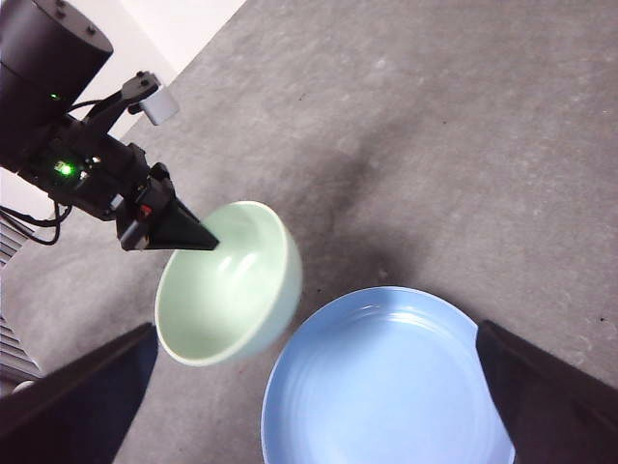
[INFO] jaw tips to the blue plate at (377, 382) forward along the approach axis: 18.8cm
[INFO] jaw tips to the green bowl at (228, 299) forward along the approach axis: 23.9cm
[INFO] in-plane offset from the gripper axis to the blue plate at (377, 382): 5.0cm right, 17.7cm down
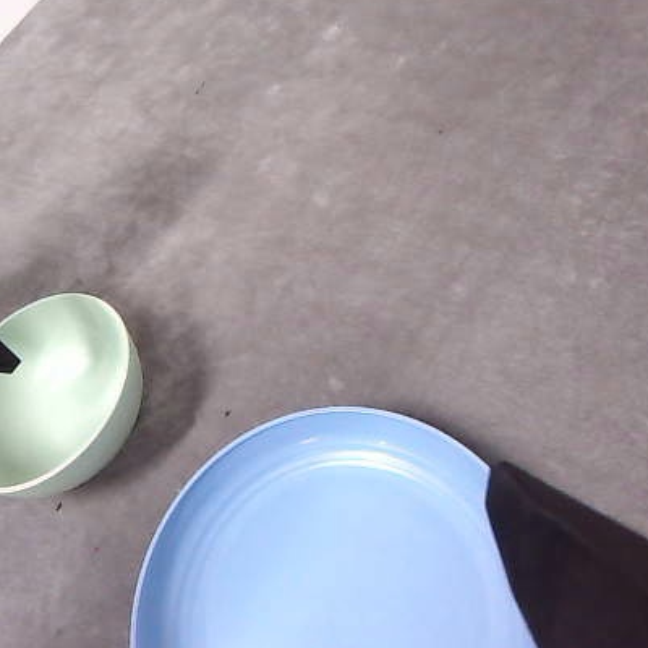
[INFO] jaw tips to the blue plate at (323, 566) forward along the approach axis: 18.9cm
[INFO] jaw tips to the green bowl at (31, 431) forward along the approach axis: 32.1cm
[INFO] in-plane offset from the gripper axis to the blue plate at (323, 566): 5.1cm right, 17.7cm down
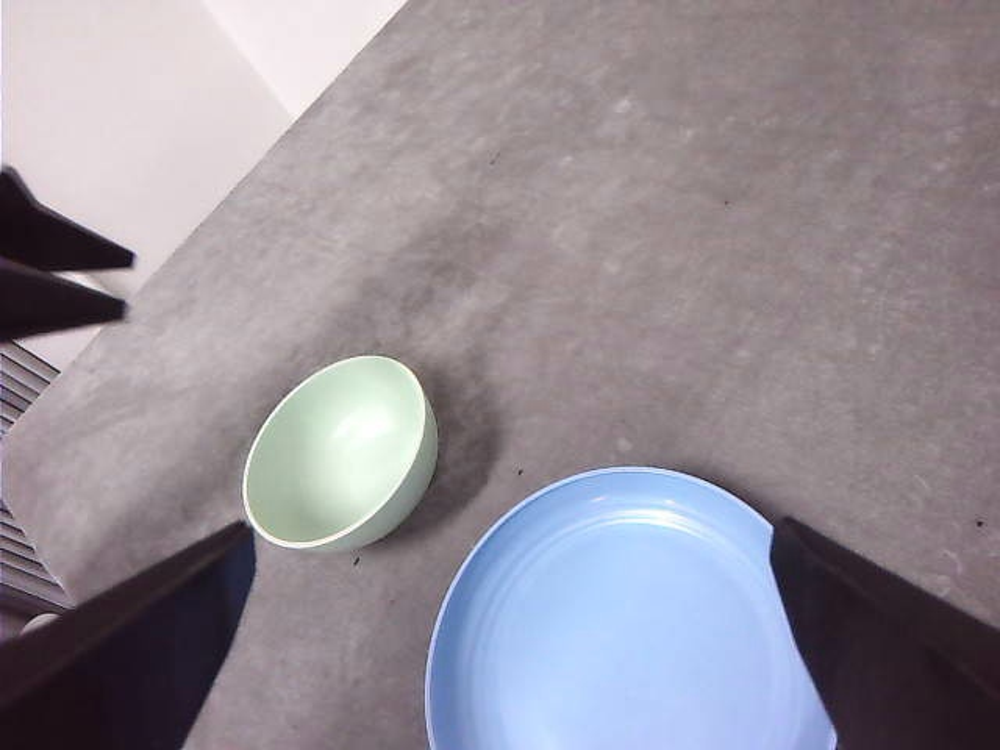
[INFO] jaw tips to the blue plate at (613, 617) forward along the approach axis: 19.0cm
[INFO] jaw tips to the green bowl at (341, 460) forward along the approach axis: 34.5cm
[INFO] in-plane offset from the gripper axis to the blue plate at (613, 617): 5.2cm right, 17.8cm down
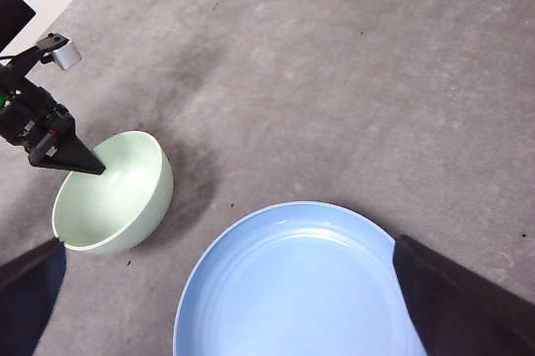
[INFO] jaw tips to the green bowl at (105, 213) forward along the approach axis: 32.6cm
[INFO] jaw tips to the blue plate at (291, 298) forward along the approach axis: 18.9cm
[INFO] in-plane offset from the gripper axis to the blue plate at (291, 298): 5.0cm right, 17.7cm down
